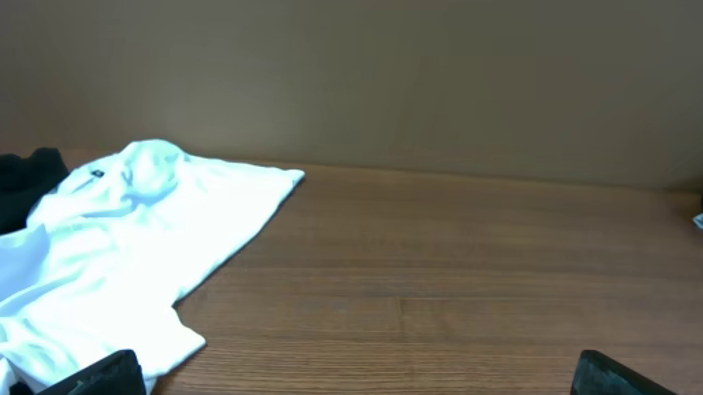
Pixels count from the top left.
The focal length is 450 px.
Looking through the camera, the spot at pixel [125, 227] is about 42.0 centimetres away.
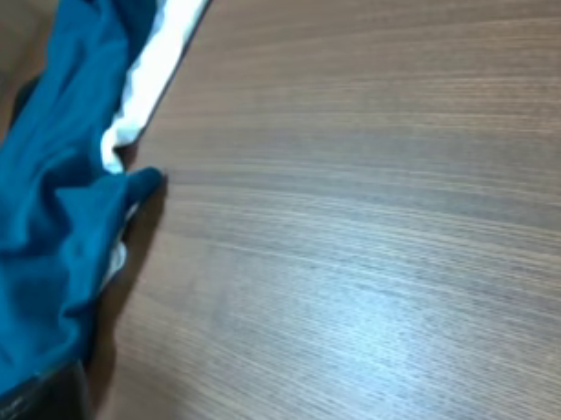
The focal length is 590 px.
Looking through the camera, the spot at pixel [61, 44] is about 73.7 centimetres away.
